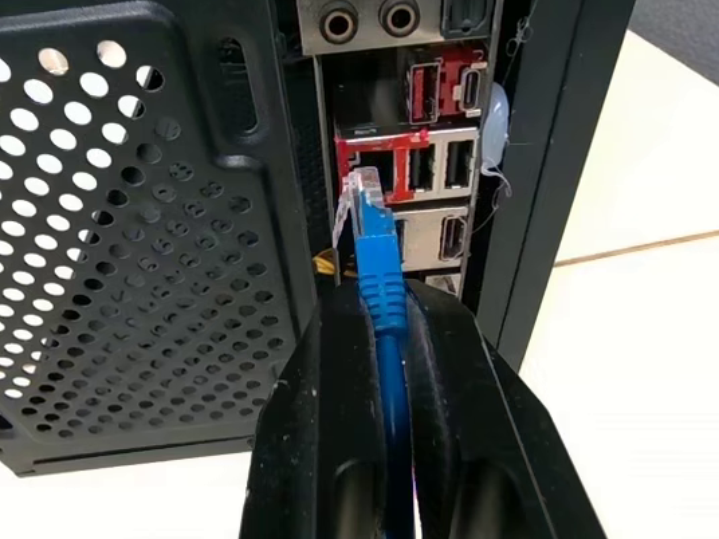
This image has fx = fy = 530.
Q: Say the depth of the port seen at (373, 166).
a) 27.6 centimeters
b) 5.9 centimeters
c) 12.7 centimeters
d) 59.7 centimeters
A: c
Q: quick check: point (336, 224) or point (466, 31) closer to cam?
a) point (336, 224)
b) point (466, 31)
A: b
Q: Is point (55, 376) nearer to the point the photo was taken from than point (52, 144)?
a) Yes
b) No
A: b
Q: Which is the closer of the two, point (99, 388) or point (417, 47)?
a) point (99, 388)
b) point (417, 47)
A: b
